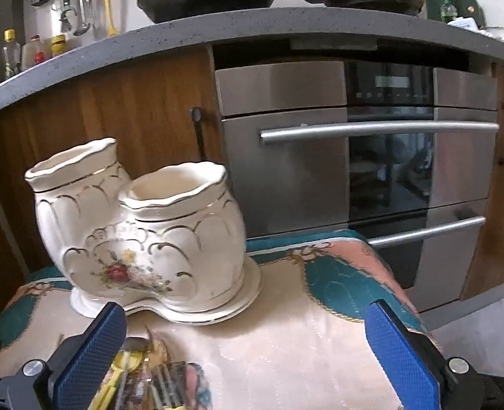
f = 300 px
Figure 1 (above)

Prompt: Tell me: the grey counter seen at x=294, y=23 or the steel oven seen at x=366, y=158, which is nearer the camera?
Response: The grey counter.

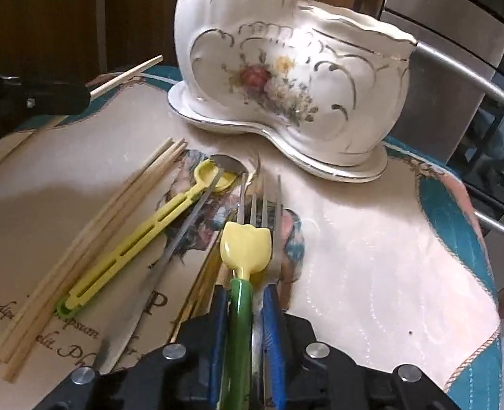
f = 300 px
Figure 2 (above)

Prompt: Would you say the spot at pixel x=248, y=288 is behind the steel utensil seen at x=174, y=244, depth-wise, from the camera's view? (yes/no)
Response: No.

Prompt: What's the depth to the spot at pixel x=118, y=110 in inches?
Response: 9.6 inches.

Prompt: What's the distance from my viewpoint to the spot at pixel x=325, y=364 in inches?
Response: 2.8 inches.

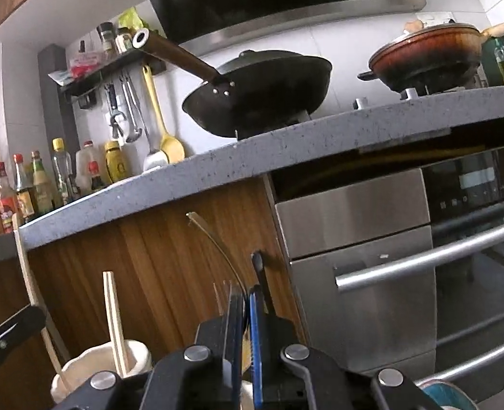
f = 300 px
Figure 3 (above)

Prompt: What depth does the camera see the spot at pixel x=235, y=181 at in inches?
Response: 13.7 inches.

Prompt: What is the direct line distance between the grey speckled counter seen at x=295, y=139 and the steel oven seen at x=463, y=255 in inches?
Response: 10.2 inches.

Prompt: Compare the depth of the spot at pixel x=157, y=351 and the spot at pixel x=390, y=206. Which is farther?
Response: The spot at pixel x=157, y=351.

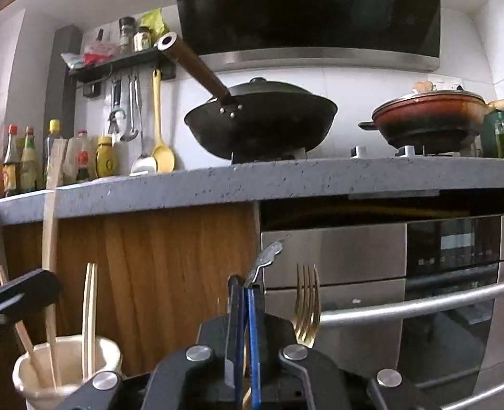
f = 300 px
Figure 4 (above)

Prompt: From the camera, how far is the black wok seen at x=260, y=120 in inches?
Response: 22.2 inches.

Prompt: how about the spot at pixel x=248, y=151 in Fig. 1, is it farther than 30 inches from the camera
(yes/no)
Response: No.

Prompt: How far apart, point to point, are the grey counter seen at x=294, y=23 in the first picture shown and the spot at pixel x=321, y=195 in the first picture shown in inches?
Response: 11.4 inches.

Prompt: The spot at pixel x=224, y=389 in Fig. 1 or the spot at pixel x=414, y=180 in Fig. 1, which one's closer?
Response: The spot at pixel x=224, y=389 in Fig. 1.

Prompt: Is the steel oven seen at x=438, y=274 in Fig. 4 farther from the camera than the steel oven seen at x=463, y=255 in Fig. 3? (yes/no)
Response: Yes.

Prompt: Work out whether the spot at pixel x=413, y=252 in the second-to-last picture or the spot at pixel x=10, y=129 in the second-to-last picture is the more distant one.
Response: The spot at pixel x=10, y=129 in the second-to-last picture.

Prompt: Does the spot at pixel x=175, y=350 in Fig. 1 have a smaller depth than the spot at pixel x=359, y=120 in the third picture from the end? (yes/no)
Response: No.

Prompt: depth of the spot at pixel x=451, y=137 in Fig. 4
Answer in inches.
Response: 22.3 inches.

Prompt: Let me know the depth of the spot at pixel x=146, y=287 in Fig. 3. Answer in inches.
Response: 16.2 inches.

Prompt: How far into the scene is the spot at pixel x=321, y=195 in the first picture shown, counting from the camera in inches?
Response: 20.1 inches.

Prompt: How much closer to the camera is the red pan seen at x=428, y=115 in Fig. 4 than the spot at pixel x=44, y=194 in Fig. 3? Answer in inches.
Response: 8.3 inches.

